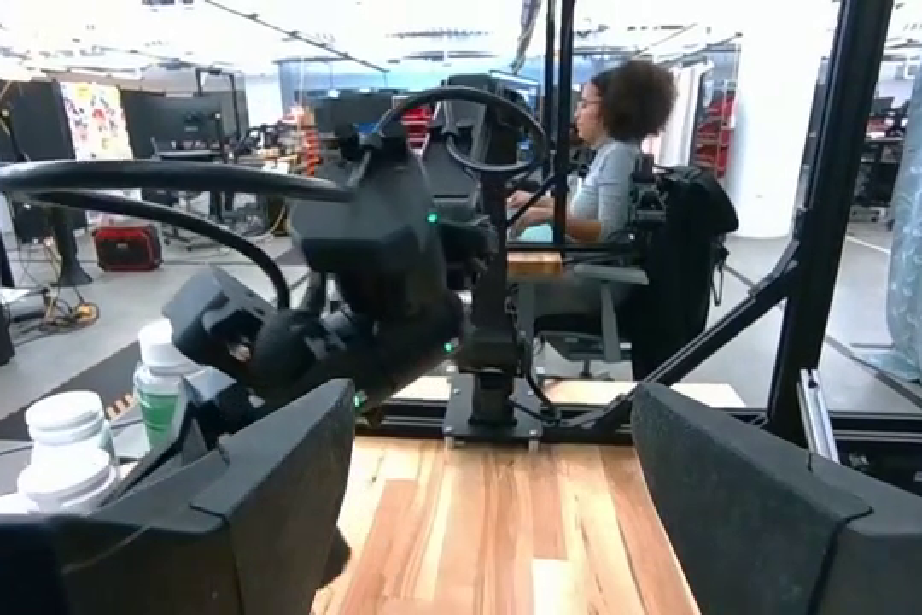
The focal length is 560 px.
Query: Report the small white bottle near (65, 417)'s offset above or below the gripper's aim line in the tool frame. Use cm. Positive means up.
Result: -9.0
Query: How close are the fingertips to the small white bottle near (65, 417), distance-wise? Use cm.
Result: 26.9
